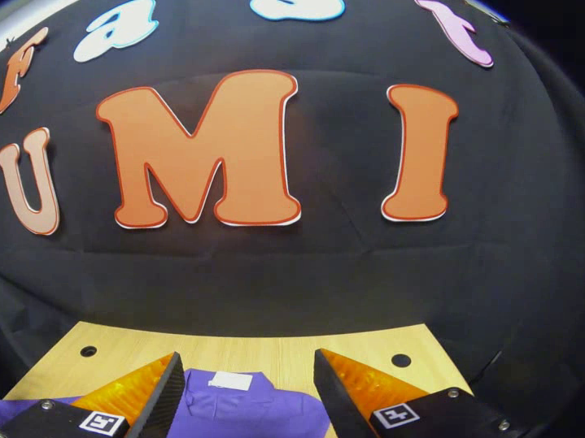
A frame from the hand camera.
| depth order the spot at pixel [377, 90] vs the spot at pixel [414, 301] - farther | spot at pixel [414, 301] |
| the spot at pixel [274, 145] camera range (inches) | 16.2 |
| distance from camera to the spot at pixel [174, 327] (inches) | 23.2 |
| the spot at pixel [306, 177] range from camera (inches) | 17.3 |
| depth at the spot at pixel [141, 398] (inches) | 2.9 |
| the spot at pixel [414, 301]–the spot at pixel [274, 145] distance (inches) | 21.2 |
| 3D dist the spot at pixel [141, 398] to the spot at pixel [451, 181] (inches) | 22.8 |
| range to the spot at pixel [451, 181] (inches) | 18.2 |
